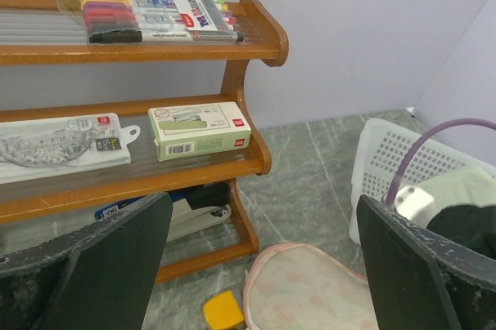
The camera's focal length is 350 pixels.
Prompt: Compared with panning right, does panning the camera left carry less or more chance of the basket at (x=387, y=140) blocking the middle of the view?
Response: less

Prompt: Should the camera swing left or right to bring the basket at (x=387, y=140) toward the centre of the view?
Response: right

